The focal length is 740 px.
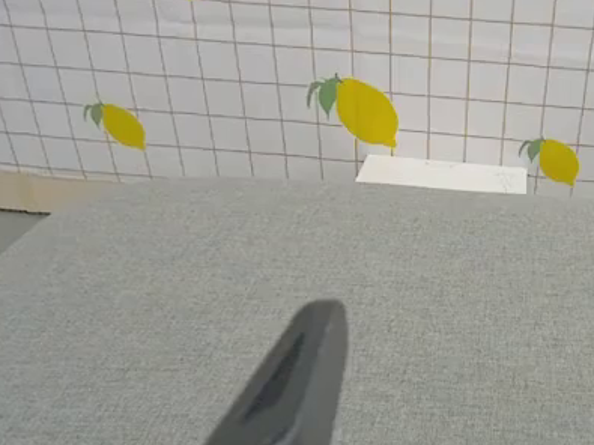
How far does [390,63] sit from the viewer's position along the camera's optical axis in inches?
36.42

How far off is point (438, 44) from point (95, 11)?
432mm

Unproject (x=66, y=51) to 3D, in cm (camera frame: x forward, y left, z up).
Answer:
(104.5, 28.8, 22.0)

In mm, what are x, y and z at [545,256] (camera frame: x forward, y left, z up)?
(376, -132, -17)

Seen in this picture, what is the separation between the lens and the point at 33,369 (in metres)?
0.353

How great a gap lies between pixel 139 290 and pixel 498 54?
24.80 inches

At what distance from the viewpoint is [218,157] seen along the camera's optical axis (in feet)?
3.489

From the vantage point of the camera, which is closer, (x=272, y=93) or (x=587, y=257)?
(x=587, y=257)

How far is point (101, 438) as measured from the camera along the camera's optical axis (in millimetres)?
306

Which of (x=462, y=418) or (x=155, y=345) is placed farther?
(x=155, y=345)

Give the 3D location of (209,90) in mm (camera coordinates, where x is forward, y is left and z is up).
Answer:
(1016, 107, 172)

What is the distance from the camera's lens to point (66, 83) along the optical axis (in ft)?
3.509

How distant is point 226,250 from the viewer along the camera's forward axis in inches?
16.45

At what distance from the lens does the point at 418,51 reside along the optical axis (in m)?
0.907

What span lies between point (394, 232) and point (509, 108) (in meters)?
0.559

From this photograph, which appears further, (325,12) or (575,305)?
(325,12)

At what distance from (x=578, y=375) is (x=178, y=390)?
169 mm

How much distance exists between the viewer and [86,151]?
3.670 feet

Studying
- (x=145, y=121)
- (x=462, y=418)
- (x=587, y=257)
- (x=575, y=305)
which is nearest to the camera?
(x=462, y=418)

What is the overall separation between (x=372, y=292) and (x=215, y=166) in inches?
28.92

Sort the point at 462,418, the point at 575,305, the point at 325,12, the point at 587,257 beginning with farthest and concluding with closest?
the point at 325,12, the point at 587,257, the point at 575,305, the point at 462,418

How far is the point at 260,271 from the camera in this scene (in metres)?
0.392

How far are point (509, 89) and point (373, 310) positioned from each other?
2.069 ft
